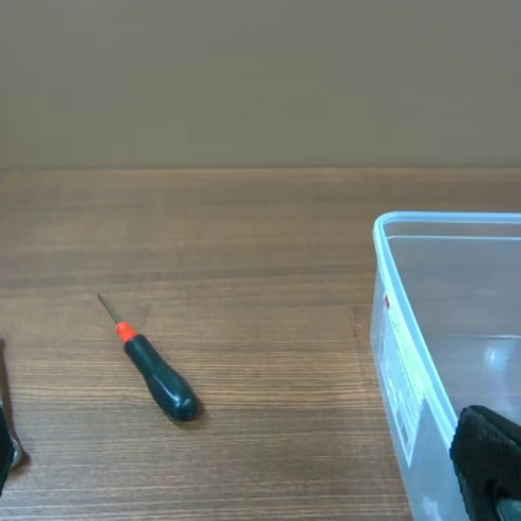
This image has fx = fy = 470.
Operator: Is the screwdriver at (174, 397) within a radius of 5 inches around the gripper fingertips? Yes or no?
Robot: No.
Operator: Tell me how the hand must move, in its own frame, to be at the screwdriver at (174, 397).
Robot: 1.5 inches to the left, 5.1 inches down and 6.0 inches forward.
